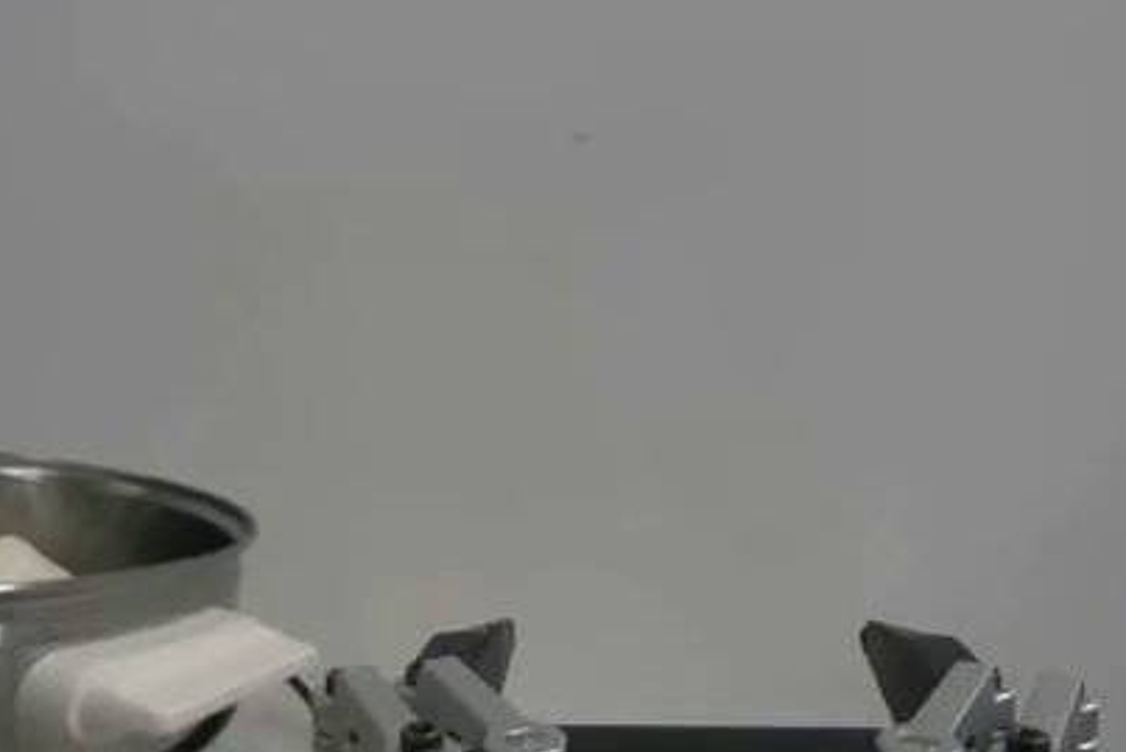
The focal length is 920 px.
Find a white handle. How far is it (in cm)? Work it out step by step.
Position in the image: (146, 680)
Endpoints: (24, 716), (297, 643)
Size in the image = sqrt((297 - 24)^2 + (716 - 643)^2) = 283 px
Physical size ≈ 8.7 cm
Depth = focal length * physical size / size in the image = 920 * 8.7 / 283 = 28.3 cm
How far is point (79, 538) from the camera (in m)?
0.451
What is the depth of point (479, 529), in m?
0.612
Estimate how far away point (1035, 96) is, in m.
0.533
